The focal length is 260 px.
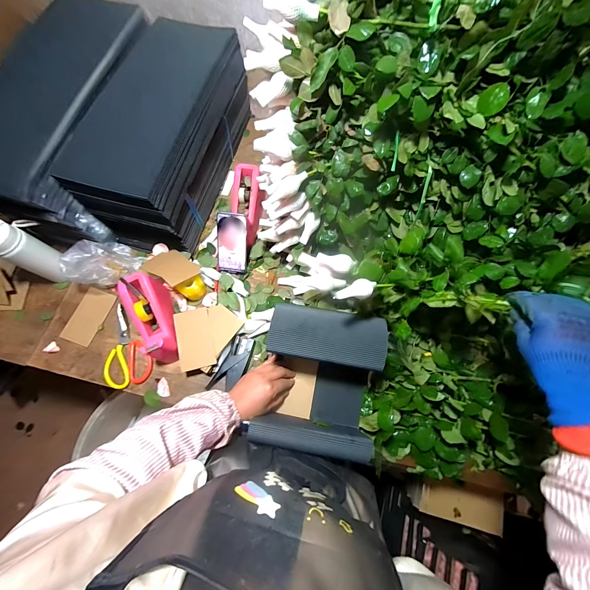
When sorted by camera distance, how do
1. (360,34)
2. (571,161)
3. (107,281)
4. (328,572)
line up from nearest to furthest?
(328,572) → (360,34) → (571,161) → (107,281)

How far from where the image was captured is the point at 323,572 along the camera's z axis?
213 millimetres

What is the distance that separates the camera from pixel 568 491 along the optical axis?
0.275 metres

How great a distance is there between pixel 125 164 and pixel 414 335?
0.849m

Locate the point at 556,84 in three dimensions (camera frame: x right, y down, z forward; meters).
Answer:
(0.449, -0.362, 0.452)

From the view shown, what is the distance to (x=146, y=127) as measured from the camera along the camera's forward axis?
700 millimetres

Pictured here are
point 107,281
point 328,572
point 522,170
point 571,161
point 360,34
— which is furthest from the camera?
point 107,281

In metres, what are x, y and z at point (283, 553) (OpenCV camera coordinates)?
(-0.009, 0.214, 0.219)

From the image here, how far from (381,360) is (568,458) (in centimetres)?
23.5

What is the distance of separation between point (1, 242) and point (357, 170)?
74.3 cm

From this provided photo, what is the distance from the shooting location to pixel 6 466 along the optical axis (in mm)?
1408

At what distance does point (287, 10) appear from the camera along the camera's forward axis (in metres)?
0.404

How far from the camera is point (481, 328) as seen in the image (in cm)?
60.5

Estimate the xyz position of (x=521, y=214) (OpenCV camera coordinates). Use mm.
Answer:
(481, -171, 559)

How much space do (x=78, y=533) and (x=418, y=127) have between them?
0.703m

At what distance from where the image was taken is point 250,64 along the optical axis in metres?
0.462

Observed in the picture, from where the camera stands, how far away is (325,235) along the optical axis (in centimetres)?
59.6

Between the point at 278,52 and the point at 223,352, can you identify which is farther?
the point at 223,352

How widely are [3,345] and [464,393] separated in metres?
1.114

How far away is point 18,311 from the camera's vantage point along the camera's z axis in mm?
669

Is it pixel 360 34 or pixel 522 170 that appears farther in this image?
pixel 522 170

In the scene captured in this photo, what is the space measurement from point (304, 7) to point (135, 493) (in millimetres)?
703

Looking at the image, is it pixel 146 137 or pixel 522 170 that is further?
pixel 146 137
